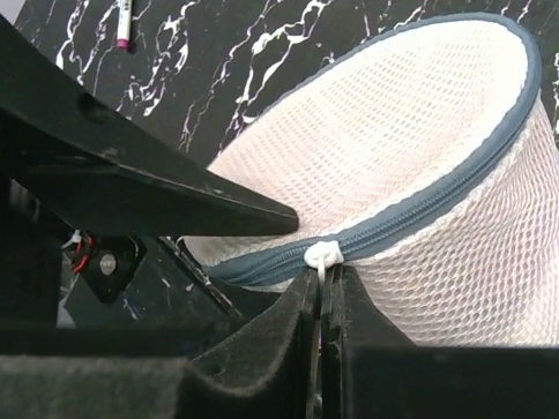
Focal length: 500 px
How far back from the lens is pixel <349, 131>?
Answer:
About 21.1 cm.
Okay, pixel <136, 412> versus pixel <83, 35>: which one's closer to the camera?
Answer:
Pixel <136, 412>.
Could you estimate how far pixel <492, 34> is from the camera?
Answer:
About 17.4 cm.
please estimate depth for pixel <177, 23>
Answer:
About 48.4 cm.
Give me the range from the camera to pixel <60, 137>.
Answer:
About 12.2 cm.
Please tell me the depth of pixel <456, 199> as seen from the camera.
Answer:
About 13.9 cm.
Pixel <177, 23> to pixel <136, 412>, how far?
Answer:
About 49.6 cm.
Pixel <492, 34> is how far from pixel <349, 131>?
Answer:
About 6.8 cm.
